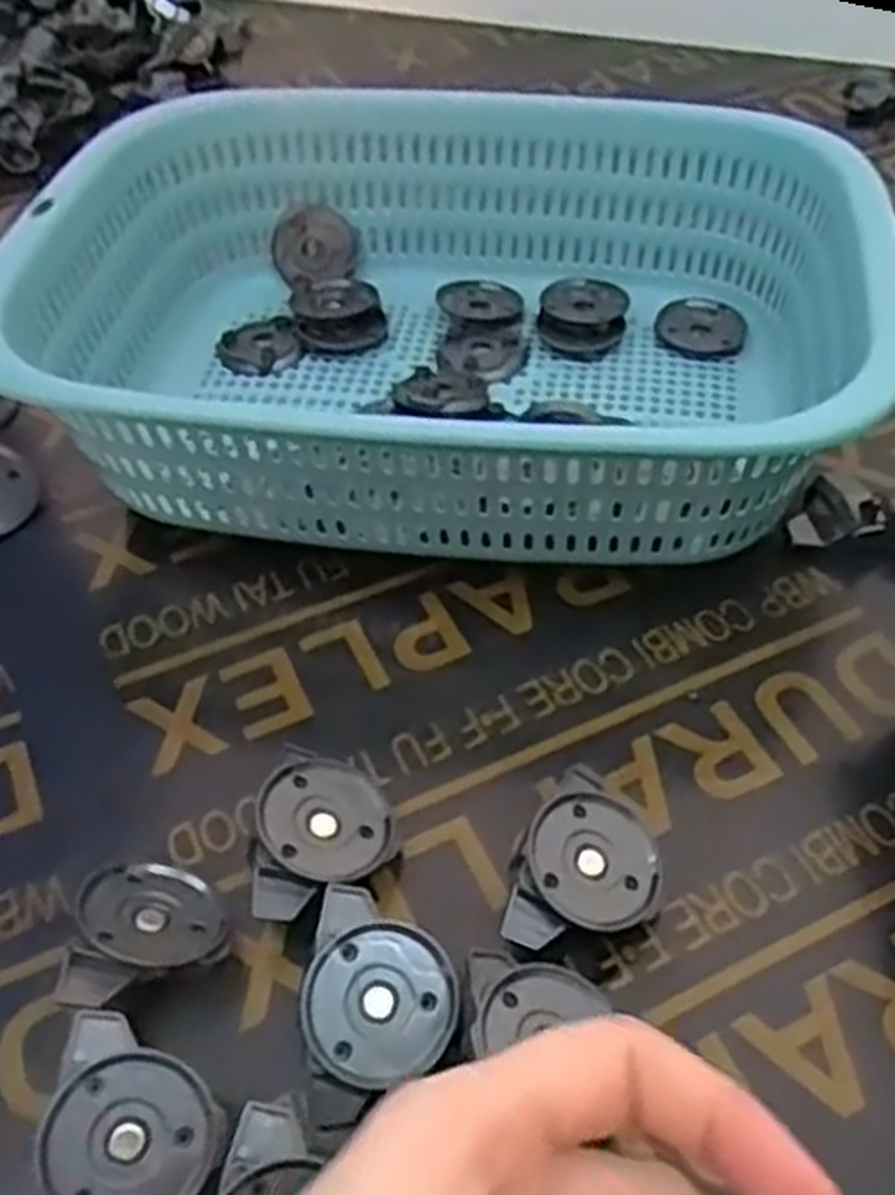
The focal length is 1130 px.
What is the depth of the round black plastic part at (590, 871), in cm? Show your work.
Edges: (582, 766), (582, 930)
Real size ≈ 5.0 cm
Size in pixels = 930 − 766 = 164 px
Depth = focal length × real size ÷ size in pixels = 1130 × 5.0 ÷ 164 = 34.5 cm
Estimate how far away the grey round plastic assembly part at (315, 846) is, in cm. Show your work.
Edges: (295, 749), (295, 919)
Real size ≈ 5.3 cm
Size in pixels = 919 − 749 = 170 px
Depth = focal length × real size ÷ size in pixels = 1130 × 5.3 ÷ 170 = 35.2 cm
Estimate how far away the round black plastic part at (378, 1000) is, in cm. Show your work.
Edges: (365, 889), (366, 1093)
Real size ≈ 5.6 cm
Size in pixels = √((366 − 365)² + (1093 − 889)²) = 204 px
Depth = focal length × real size ÷ size in pixels = 1130 × 5.6 ÷ 204 = 31.0 cm
